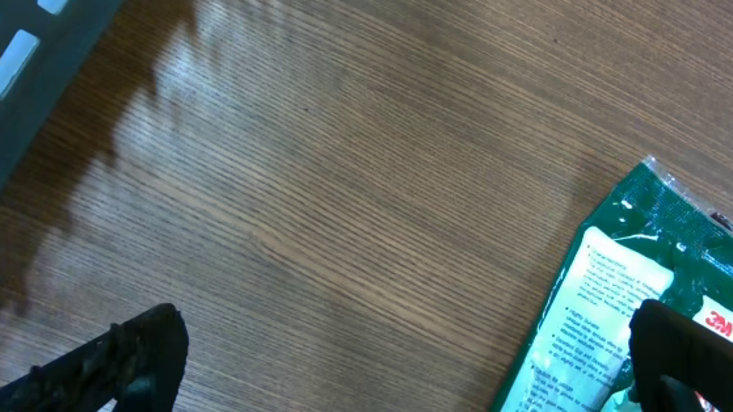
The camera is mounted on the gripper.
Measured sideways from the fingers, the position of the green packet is 133 millimetres right.
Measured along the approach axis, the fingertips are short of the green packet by 115 millimetres.
